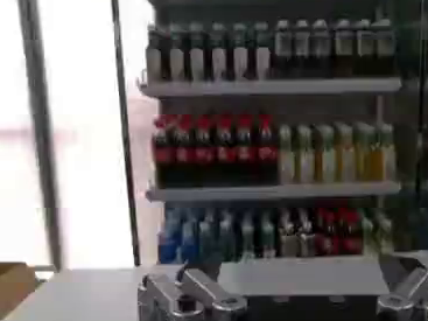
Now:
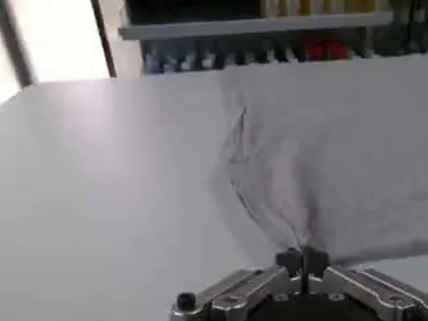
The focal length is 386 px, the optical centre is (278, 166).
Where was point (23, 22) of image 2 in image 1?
[63, 176]
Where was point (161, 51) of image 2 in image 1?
[183, 209]
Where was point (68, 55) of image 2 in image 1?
[96, 205]
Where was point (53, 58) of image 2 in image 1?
[82, 208]
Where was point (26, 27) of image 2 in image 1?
[64, 180]
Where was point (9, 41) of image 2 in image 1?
[47, 192]
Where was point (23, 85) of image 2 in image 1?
[50, 232]
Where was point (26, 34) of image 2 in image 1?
[63, 186]
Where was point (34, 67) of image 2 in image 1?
[63, 215]
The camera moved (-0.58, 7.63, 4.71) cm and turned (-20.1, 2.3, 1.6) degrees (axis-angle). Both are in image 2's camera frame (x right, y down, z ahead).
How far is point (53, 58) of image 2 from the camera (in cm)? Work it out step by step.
In image 1: (82, 208)
Lens distortion: small
With the camera's turn undone = (82, 208) rotated by (20.1, -2.3, -1.6) degrees = (57, 76)
Disparity in y = 76 − 58 = 18 px
Pixels from centre = 76 − 166 = -90 px
Depth = (focal length × move down − pixels from centre × move ahead) / disparity = (386 × 7.63 − (-90) × 4.71) / 18 = (2945.18 − (-423.9)) / 18 = 3369.08 / 18 = 187.2 cm
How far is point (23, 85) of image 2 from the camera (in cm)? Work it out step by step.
In image 1: (50, 232)
Lens distortion: small
With the camera's turn undone = (50, 232) rotated by (20.1, -2.3, -1.6) degrees = (29, 102)
Disparity in y = 102 − 85 = 17 px
Pixels from centre = 102 − 166 = -64 px
Depth = (focal length × move down − pixels from centre × move ahead) / disparity = (386 × 7.63 − (-64) × 4.71) / 17 = (2945.18 − (-301.44)) / 17 = 3246.62 / 17 = 191.0 cm
